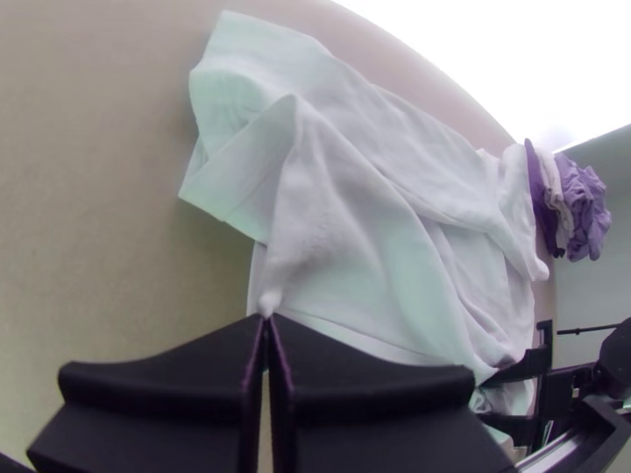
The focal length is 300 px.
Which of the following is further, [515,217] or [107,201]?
[515,217]

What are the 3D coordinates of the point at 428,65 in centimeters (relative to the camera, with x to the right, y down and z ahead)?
(19.0, -26.8, 40.2)

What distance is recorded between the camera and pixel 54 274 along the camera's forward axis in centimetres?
11.1

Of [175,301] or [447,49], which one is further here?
[447,49]

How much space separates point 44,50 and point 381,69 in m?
0.336

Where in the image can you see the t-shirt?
(356, 209)

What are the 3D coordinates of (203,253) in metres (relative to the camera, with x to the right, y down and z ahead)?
(-0.062, 0.010, 0.161)

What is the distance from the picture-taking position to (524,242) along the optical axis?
0.403 metres

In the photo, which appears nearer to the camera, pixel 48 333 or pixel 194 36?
pixel 48 333

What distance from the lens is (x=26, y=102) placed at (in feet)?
0.357

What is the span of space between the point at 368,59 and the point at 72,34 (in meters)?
0.298

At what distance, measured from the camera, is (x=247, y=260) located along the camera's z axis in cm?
17.5

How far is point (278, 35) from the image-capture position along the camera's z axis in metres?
0.194

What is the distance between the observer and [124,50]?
0.499 feet

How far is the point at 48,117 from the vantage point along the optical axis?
0.118m

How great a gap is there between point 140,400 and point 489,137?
0.606 m

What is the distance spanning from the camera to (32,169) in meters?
0.110

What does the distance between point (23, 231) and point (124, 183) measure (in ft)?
0.220
